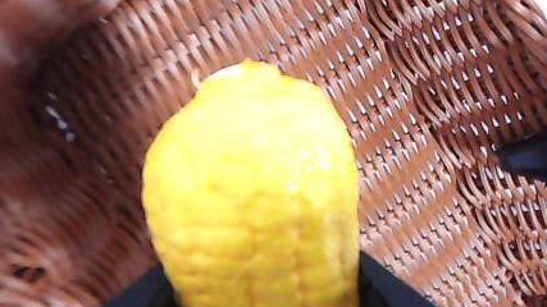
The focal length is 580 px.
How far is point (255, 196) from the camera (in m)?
0.112
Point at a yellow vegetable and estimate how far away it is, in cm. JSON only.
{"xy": [251, 178], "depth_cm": 11.1}
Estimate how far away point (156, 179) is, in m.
0.120
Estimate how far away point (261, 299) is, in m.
0.121
